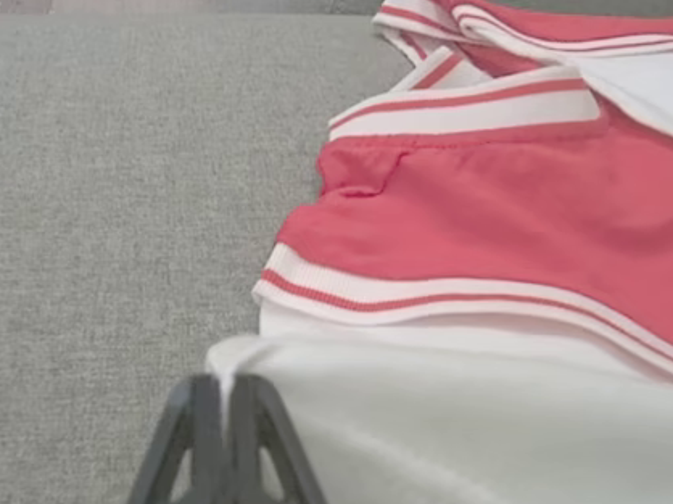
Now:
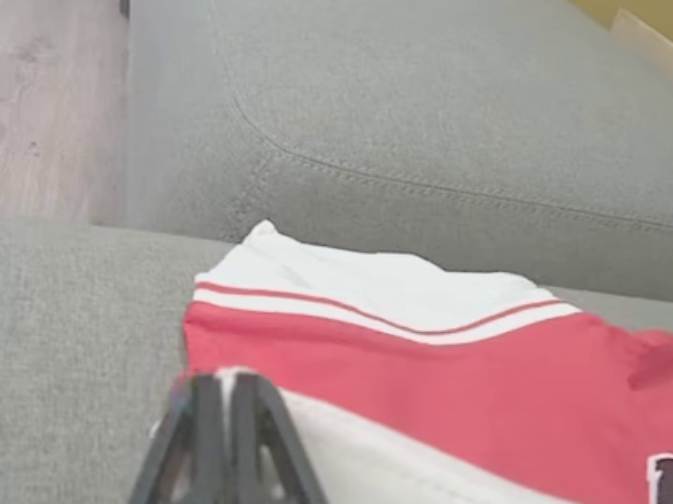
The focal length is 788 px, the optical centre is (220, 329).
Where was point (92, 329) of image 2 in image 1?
[194, 55]
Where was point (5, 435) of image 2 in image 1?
[132, 115]
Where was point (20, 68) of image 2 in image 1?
out of view
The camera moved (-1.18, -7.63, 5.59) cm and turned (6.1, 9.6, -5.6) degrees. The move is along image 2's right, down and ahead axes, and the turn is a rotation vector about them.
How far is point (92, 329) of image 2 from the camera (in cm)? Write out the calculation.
Match in image 1: (194, 55)
Lens distortion: small
With the camera's turn undone = (194, 55) rotated by (-6.1, -9.6, 5.6) degrees = (86, 135)
Parallax in y = 135 - 329 = -194 px
Pixels from centre = 135 - 329 = -194 px
Depth = (focal length * move down - pixels from centre * move ahead) / parallax = (788 * (-7.63) - (-194) * 5.59) / (-194) = (-6012.44 - (-1084.46)) / (-194) = -4927.98 / (-194) = 25.4 cm
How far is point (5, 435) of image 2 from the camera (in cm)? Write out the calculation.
Match in image 1: (132, 115)
Lens distortion: small
With the camera's turn undone = (132, 115) rotated by (-6.1, -9.6, 5.6) degrees = (16, 184)
Parallax in y = 184 - 435 = -251 px
Pixels from centre = 184 - 329 = -145 px
Depth = (focal length * move down - pixels from centre * move ahead) / parallax = (788 * (-7.63) - (-145) * 5.59) / (-251) = (-6012.44 - (-810.55)) / (-251) = -5201.89 / (-251) = 20.7 cm
